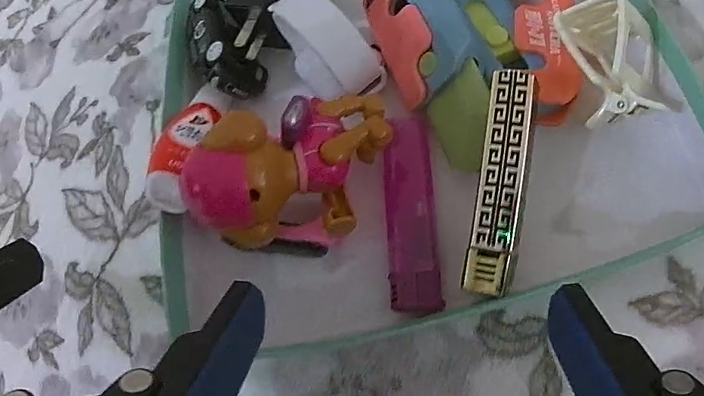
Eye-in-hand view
With the camera turning rightward, would whatever is at the centre of the current view leave the shot later or earlier than the teal-rimmed box at <177, 85>?
Later.
Suppose a camera move to centre the teal-rimmed box at <177, 85> is too large. Which side of centre will the teal-rimmed box at <177, 85> end up on, right or left?
Right.
